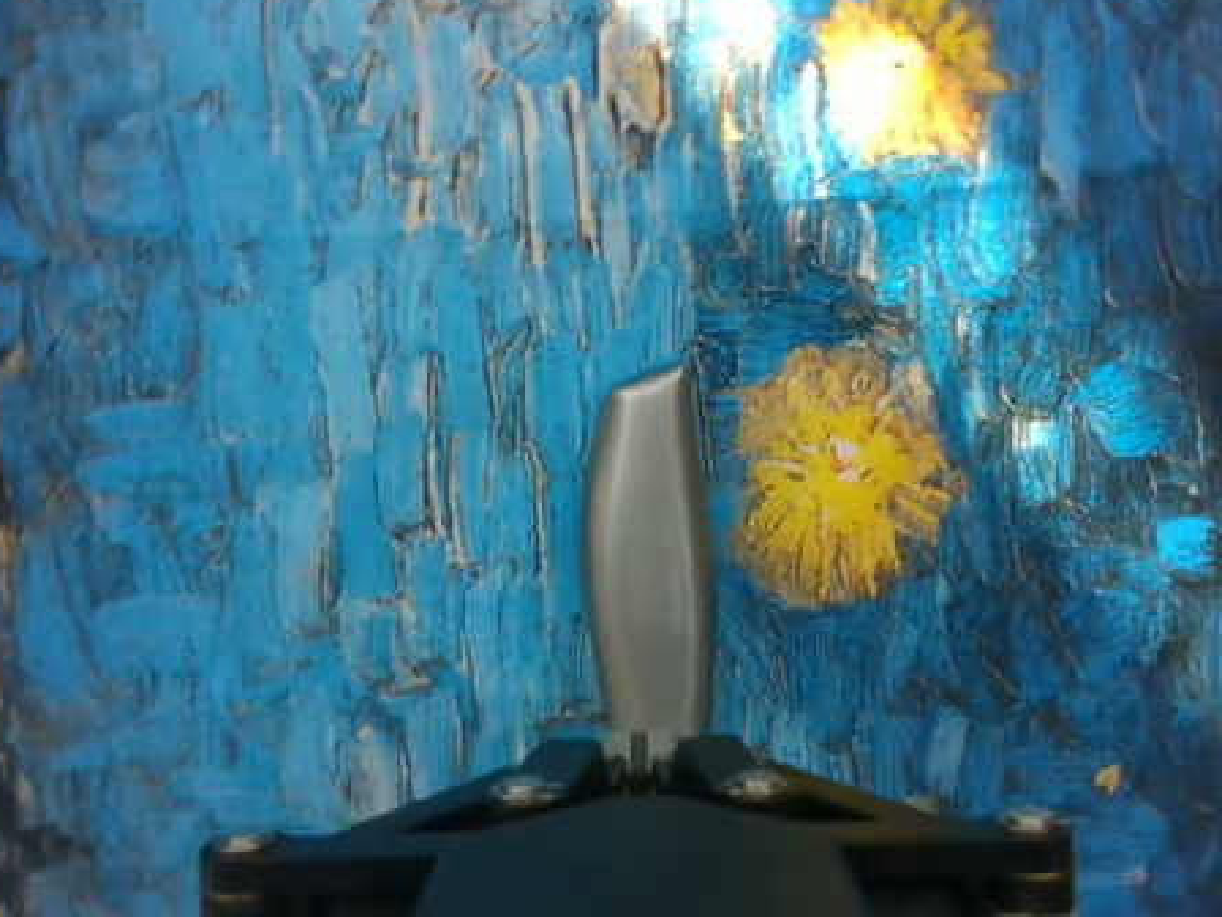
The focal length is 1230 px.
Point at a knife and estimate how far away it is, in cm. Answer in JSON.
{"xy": [654, 561], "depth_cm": 30.9}
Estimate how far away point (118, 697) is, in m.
0.323
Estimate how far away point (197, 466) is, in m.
0.317
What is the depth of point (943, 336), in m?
0.315
